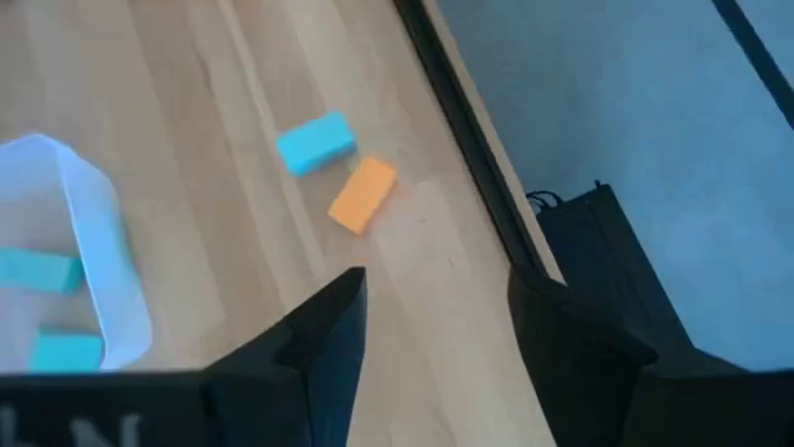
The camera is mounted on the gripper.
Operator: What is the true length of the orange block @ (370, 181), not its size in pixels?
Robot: close to 6.2 centimeters
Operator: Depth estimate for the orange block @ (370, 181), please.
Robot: 33.2 centimeters.
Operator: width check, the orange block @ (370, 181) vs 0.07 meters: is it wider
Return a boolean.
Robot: false
